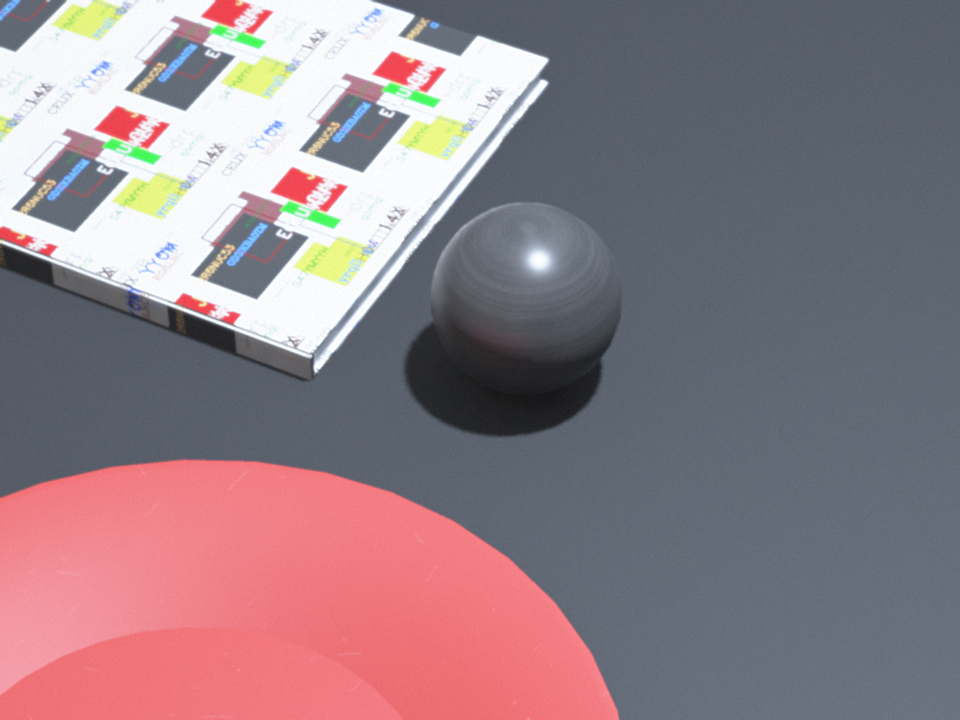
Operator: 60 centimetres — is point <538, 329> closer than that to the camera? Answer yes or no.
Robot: no
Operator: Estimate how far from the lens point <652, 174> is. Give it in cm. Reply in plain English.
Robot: Around 100.2 centimetres.
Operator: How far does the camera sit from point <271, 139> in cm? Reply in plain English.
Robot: Point <271, 139> sits about 99.9 centimetres away.
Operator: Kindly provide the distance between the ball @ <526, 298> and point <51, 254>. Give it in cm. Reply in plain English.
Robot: approx 16.2 centimetres
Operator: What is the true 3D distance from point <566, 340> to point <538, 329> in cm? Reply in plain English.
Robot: Roughly 1.0 centimetres in a straight line.
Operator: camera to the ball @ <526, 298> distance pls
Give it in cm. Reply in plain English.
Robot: The camera is 89.1 centimetres from the ball @ <526, 298>.
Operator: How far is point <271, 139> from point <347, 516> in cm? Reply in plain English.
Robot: It comes to 17.2 centimetres.
